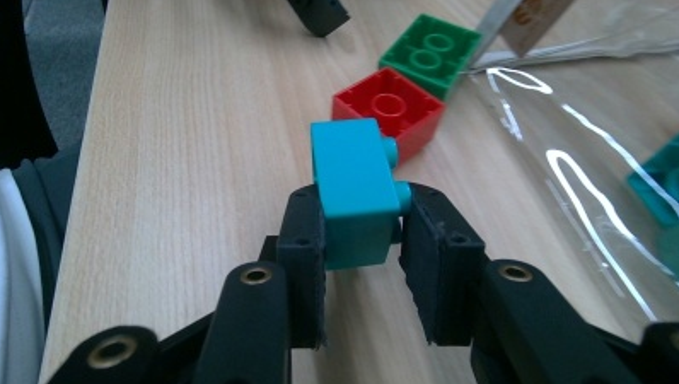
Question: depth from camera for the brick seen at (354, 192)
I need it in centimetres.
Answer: 8.6 cm.

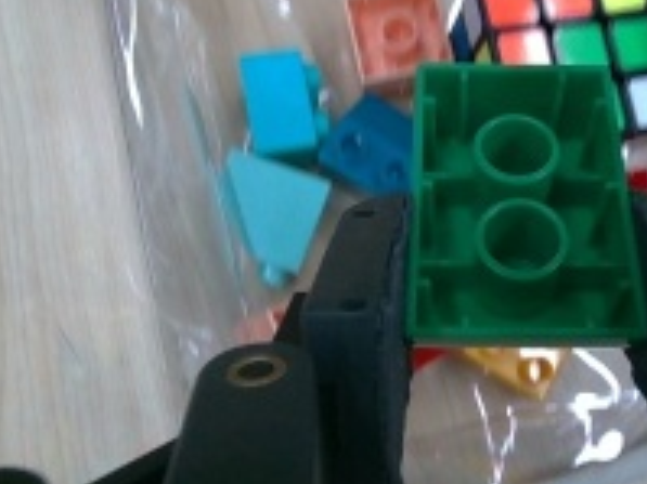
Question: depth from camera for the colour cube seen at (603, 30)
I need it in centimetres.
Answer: 19.8 cm.

